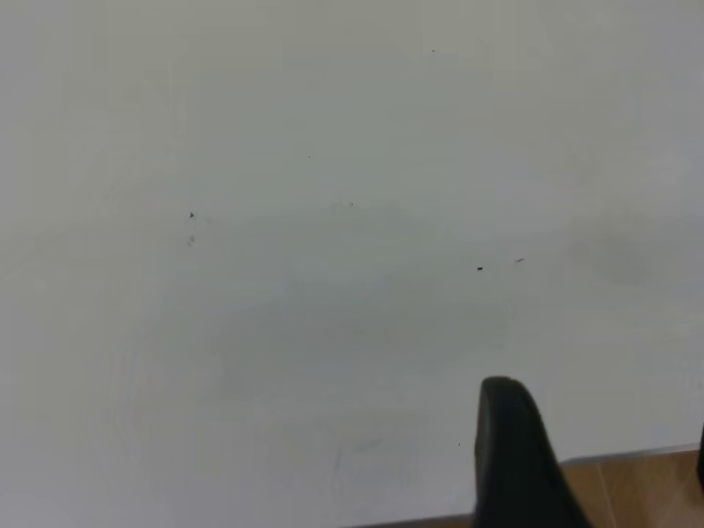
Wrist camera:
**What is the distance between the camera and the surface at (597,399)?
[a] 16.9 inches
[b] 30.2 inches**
a

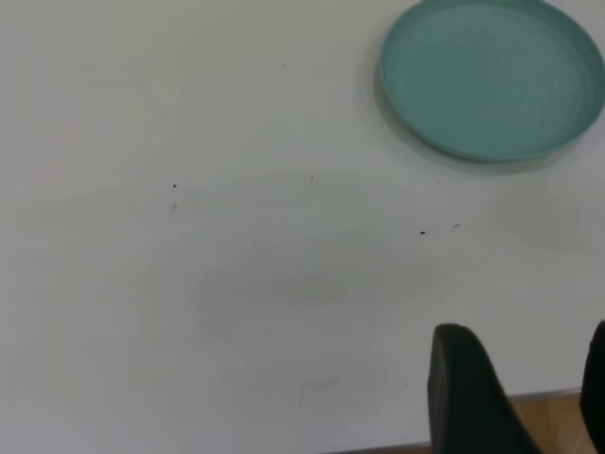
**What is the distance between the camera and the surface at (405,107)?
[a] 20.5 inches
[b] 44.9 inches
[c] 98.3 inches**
a

